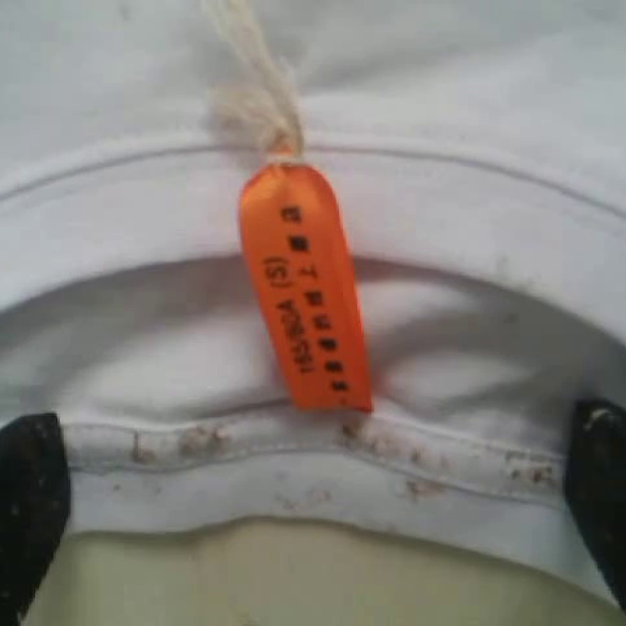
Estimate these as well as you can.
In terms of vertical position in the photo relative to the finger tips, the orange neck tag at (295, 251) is further up.
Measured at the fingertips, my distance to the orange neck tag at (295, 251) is 4 centimetres.
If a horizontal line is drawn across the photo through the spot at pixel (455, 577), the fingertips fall above it.
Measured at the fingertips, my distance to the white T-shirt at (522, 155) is 6 centimetres.
